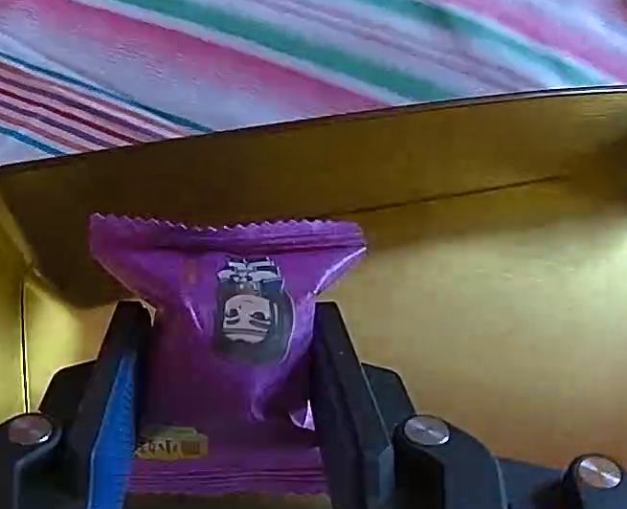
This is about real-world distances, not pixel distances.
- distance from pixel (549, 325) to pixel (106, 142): 16.7 cm
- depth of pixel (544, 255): 20.0 cm
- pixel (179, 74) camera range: 21.0 cm
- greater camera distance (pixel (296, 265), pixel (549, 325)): pixel (549, 325)
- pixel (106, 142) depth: 19.4 cm
